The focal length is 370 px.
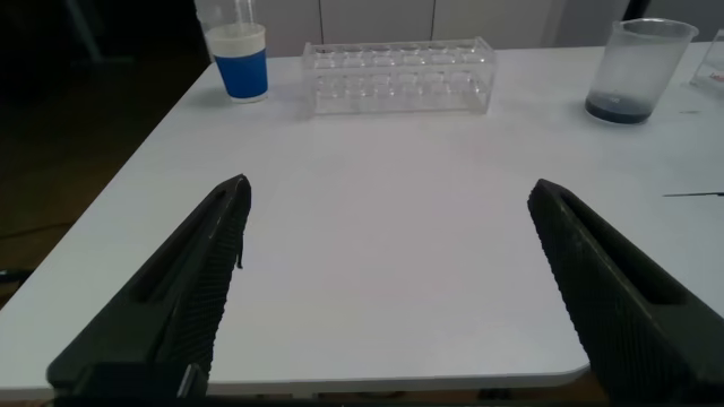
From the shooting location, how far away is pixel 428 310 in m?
0.258

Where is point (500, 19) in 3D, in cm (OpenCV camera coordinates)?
(45.6, -57.2, 113.7)

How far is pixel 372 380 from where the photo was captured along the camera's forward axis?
22.6cm

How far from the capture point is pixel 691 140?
1.355ft

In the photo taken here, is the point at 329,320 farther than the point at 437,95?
No

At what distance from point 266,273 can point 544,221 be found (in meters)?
0.226

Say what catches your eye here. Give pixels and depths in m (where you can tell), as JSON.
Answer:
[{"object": "blue-banded cup", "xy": [242, 62], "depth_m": 0.479}, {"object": "beaker", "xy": [636, 70]}]

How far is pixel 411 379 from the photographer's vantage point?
0.226m

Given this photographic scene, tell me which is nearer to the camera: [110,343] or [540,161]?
[110,343]

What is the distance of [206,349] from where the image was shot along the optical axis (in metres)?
0.078

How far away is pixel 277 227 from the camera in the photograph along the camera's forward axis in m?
0.326

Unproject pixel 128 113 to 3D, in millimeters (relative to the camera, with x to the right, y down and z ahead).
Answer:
(-1369, -535, 2190)

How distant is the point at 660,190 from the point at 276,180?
37.7 cm

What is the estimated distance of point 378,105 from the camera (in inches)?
18.89

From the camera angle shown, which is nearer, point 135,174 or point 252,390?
point 252,390

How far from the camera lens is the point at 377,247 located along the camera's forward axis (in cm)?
30.6

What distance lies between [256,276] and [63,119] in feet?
8.444

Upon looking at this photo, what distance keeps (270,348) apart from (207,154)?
264 millimetres
